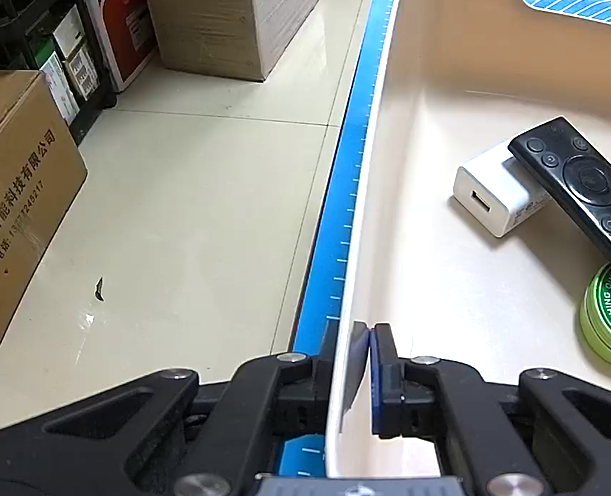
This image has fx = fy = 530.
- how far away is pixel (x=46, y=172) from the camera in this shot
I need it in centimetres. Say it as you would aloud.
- Seventy-nine centimetres
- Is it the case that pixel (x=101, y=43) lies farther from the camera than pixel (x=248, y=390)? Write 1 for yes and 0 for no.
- 1
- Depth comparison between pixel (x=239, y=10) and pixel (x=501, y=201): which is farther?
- Pixel (x=239, y=10)
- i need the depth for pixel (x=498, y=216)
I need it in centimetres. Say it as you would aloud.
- Twenty-three centimetres
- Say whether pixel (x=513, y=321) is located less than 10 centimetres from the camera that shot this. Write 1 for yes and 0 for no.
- 0
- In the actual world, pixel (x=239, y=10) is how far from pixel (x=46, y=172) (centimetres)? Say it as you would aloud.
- Forty-five centimetres
